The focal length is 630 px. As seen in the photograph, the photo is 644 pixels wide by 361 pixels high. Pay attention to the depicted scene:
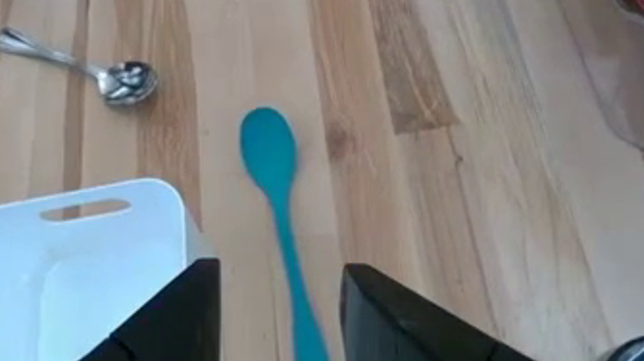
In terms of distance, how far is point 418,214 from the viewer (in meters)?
0.39

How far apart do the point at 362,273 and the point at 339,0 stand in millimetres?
391

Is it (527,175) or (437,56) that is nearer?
(527,175)

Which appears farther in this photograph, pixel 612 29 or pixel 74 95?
pixel 74 95

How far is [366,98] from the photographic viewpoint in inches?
16.83

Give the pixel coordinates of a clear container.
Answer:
(627, 83)

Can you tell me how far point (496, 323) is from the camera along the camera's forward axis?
14.16 inches

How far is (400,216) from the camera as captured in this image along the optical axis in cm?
39.2

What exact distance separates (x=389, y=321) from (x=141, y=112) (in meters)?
0.40

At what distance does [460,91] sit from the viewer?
16.51 inches

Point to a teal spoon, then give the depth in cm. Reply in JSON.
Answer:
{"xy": [281, 248], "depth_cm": 39.2}

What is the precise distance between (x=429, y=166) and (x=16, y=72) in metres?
0.34

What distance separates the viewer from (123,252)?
1.324 feet

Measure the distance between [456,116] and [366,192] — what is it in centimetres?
7.6

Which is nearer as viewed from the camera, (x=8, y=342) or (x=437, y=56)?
(x=8, y=342)

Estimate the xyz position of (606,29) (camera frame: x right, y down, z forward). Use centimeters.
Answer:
(17.6, -9.5, 42.2)

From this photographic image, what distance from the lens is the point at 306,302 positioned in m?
0.38

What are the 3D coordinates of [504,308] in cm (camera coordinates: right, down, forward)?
(9.9, 7.0, 36.3)

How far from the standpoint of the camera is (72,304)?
15.48 inches
